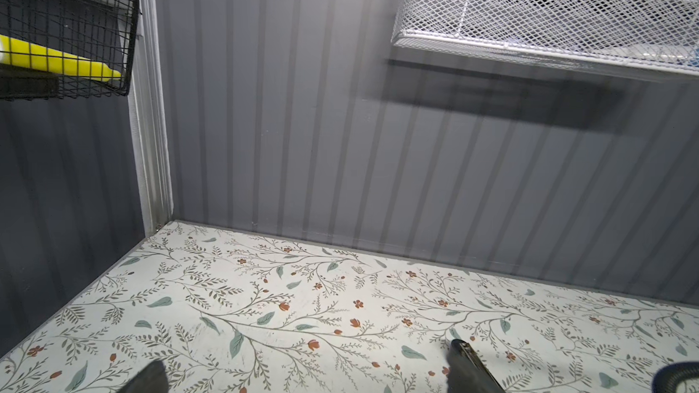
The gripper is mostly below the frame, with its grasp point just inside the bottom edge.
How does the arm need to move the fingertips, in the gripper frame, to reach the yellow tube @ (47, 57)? Left: 185 millimeters, then up: 91 millimeters, then forward: 171 millimeters
